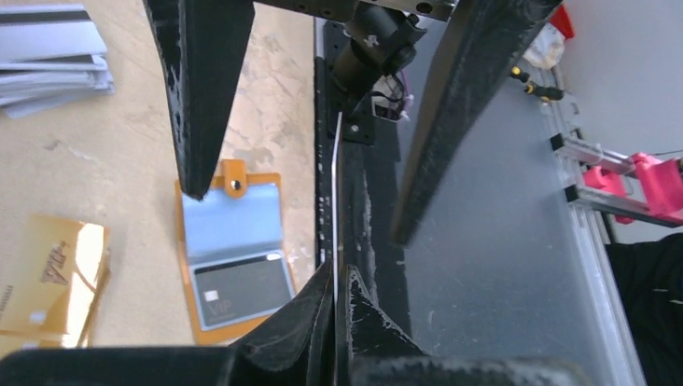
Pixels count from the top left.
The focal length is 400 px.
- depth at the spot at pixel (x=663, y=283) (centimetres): 80
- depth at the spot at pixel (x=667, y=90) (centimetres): 190
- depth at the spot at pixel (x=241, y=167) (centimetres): 39
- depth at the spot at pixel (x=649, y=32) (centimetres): 203
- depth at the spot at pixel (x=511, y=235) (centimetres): 61
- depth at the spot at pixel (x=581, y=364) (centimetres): 57
